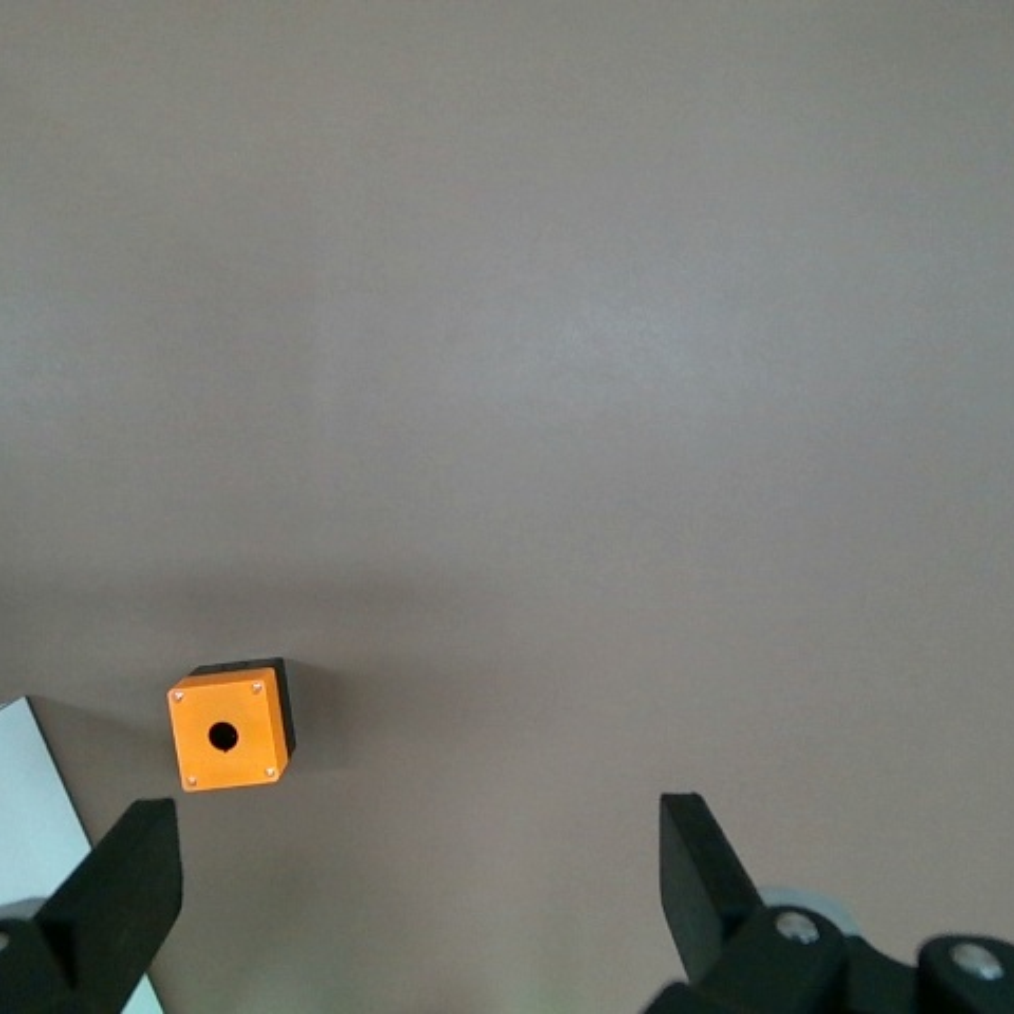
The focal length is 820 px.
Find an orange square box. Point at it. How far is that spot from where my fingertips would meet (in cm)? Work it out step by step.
Where the fingertips would meet: at (420, 807), depth ~ 16.4 cm
Orange square box: at (231, 723), depth ~ 58.8 cm
Ahead = object depth - fingertip depth = 58.8 - 16.4 = 42.4 cm
Right of the fingertips ~ -16.4 cm
Down from the fingertips ~ 9.4 cm
Straight-line distance = sqrt(ahead**2 + right**2 + down**2) = sqrt(42.4**2 + (-16.4)**2 + 9.4**2) = 46.4 cm
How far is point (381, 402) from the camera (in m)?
0.63
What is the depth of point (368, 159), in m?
0.61
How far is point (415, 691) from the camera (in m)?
0.65
